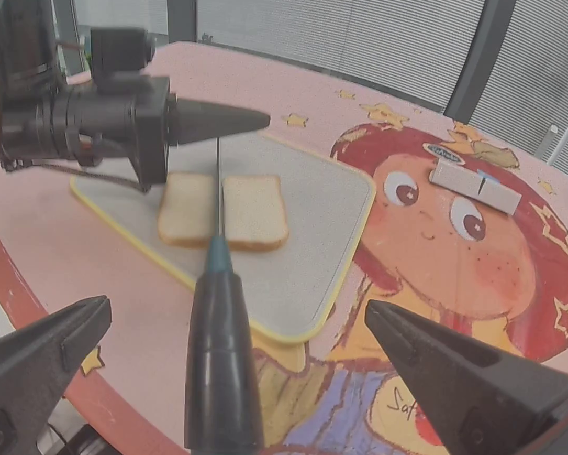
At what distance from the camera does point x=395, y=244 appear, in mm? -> 237 mm
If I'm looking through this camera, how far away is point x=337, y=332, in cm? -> 18.0 cm
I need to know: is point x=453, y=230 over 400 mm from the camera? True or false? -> false
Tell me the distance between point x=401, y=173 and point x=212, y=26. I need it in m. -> 1.446 m
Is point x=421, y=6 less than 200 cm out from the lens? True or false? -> true
